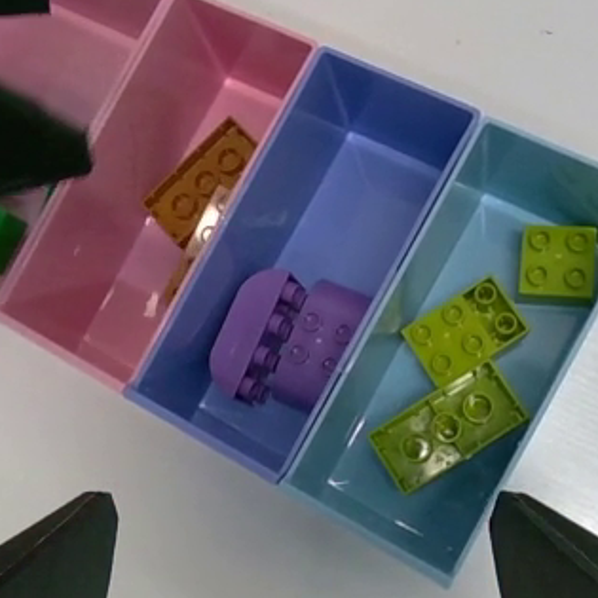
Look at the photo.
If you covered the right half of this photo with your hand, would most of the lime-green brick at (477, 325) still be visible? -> no
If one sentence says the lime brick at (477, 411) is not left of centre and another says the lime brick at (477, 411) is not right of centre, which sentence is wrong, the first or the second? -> the second
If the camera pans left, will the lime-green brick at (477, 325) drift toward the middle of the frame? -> no
